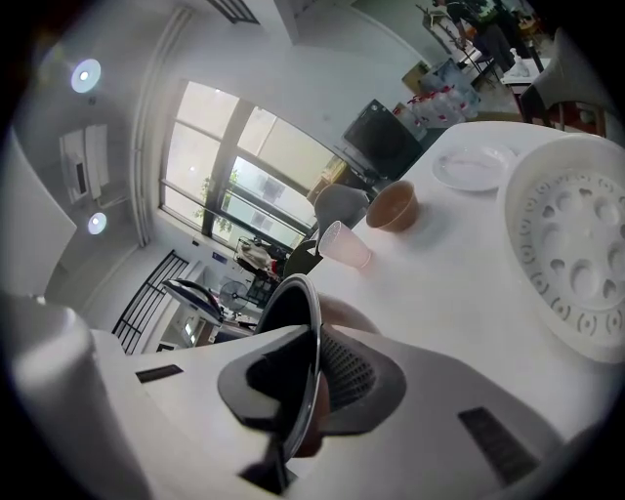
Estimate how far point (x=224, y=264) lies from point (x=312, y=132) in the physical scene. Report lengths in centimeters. 497.0
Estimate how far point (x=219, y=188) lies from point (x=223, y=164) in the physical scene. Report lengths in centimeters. 70.9
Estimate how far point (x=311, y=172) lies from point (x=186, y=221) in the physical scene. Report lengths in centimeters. 468.1
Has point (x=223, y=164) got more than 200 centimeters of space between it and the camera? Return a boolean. true
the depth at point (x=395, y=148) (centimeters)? 167.7
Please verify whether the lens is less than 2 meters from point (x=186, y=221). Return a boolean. false
